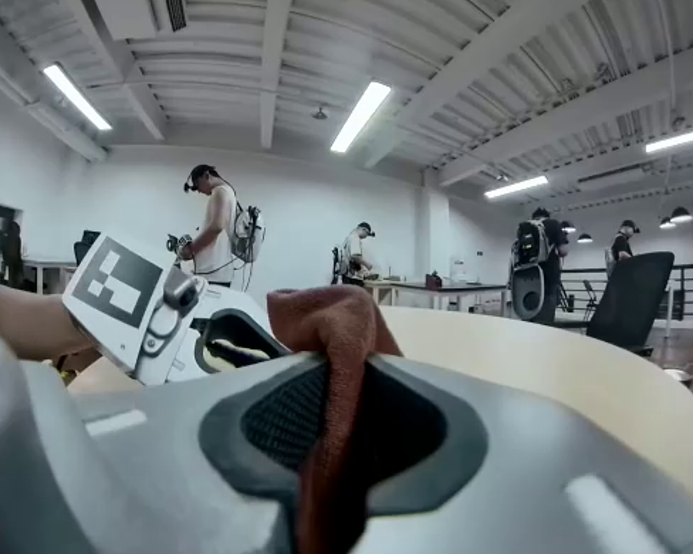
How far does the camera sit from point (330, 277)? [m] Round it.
~3.5 m
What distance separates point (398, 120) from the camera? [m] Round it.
~2.4 m
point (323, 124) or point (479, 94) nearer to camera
point (479, 94)
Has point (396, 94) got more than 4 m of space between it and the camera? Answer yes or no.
no
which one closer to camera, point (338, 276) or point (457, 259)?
point (338, 276)
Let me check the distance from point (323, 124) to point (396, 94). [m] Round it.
~1.2 m
